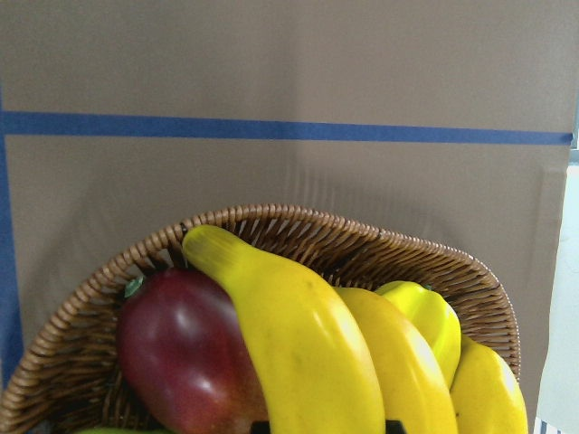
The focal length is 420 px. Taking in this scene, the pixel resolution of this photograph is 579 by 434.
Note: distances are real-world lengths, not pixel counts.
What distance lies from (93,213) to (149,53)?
0.266ft

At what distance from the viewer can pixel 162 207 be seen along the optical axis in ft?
0.701

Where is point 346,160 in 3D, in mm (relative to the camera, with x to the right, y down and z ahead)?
(34, -34, 255)

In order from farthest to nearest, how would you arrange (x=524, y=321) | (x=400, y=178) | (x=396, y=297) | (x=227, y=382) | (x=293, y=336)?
(x=524, y=321) > (x=400, y=178) > (x=396, y=297) > (x=227, y=382) > (x=293, y=336)

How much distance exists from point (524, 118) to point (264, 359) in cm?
28.7

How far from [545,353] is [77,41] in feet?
1.413

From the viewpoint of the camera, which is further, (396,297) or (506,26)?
(506,26)

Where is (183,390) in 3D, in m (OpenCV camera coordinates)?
(-0.041, 0.068, 0.162)

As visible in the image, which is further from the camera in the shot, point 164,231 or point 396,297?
point 396,297

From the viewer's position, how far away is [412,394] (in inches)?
6.74

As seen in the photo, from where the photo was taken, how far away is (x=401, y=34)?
0.845 feet

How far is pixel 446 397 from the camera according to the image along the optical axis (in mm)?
176

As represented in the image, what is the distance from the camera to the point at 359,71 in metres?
0.249

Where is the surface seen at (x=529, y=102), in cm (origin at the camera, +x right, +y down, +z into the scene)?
(18.2, -8.6, 31.5)

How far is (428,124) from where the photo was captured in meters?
0.277

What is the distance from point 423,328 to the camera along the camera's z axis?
0.733 feet

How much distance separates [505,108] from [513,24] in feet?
0.192

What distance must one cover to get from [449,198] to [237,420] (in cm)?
21.0

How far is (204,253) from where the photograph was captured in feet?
0.547

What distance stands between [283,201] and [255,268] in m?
0.098

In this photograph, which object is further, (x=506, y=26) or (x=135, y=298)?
(x=506, y=26)

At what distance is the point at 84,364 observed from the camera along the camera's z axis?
186mm

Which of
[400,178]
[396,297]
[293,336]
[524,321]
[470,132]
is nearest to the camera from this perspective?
[293,336]
